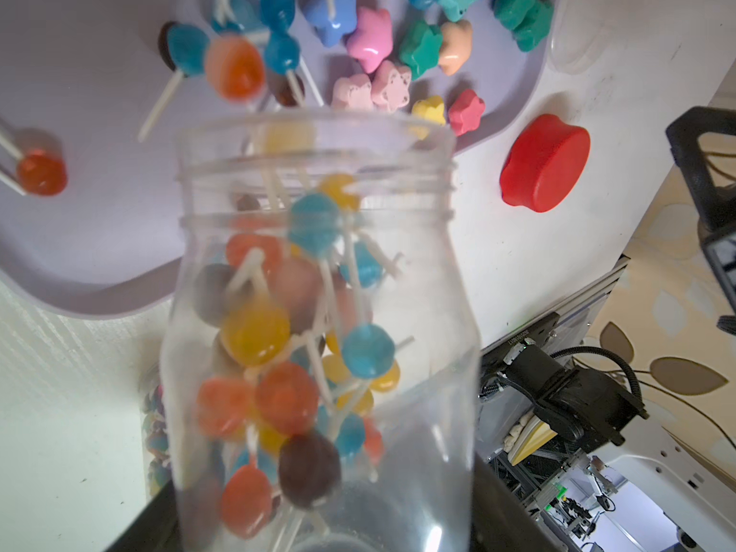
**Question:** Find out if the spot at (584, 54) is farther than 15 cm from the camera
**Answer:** yes

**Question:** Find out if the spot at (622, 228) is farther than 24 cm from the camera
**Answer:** yes

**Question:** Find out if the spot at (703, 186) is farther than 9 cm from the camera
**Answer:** yes

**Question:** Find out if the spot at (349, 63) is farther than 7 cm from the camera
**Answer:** yes

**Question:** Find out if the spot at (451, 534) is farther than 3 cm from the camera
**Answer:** yes

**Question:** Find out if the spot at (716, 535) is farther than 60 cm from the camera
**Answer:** no

